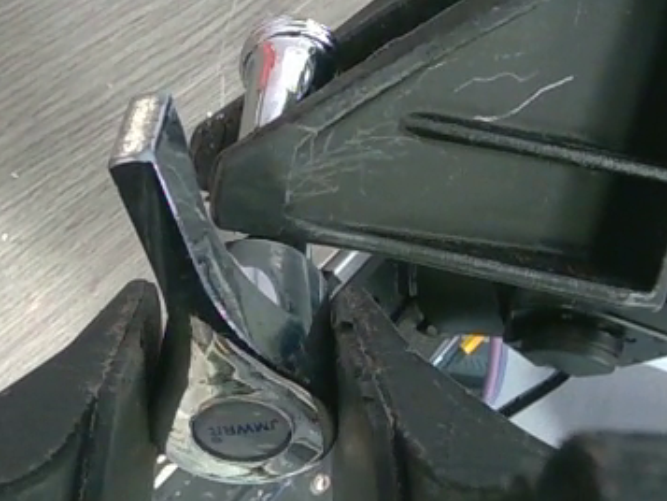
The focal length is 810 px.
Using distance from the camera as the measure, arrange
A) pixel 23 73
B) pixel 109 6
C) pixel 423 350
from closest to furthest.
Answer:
pixel 23 73 → pixel 109 6 → pixel 423 350

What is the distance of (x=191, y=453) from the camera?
12.5 centimetres

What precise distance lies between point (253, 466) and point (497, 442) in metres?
0.06

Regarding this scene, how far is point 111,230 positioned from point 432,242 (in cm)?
20.9

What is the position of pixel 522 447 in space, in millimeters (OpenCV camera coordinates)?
(18, 19, 80)

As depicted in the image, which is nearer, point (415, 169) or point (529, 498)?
point (529, 498)

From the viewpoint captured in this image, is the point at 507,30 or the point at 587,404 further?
the point at 587,404

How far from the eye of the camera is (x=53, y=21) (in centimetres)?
30.3

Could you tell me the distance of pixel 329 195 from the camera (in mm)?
139

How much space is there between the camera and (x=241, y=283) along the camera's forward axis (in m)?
0.11

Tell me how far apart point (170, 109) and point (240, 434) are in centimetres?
5.2

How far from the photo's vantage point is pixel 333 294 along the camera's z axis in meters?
0.14

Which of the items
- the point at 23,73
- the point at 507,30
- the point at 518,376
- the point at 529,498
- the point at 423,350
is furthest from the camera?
the point at 518,376

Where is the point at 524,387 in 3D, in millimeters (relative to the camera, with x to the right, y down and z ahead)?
(121, 88, 543)

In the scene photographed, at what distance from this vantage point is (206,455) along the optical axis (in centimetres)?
12.6

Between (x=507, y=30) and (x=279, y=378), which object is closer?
(x=279, y=378)

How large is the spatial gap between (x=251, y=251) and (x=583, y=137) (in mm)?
64

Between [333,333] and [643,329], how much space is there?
0.26m

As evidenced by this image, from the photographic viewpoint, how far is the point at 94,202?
0.32 metres

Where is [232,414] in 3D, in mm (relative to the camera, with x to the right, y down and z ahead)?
(-15, 24, 120)

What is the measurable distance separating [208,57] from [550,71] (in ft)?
0.80

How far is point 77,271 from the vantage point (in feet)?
1.03

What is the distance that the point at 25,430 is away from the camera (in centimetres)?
7.8
